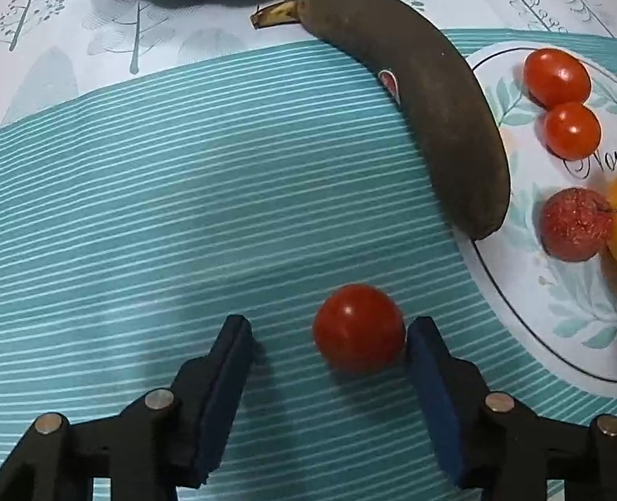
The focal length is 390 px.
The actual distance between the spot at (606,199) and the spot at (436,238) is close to 3 inches.
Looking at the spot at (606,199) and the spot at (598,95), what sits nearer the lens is the spot at (606,199).
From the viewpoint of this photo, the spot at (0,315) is 5 inches away.
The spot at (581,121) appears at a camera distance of 5 inches.
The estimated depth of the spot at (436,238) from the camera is 6 inches.
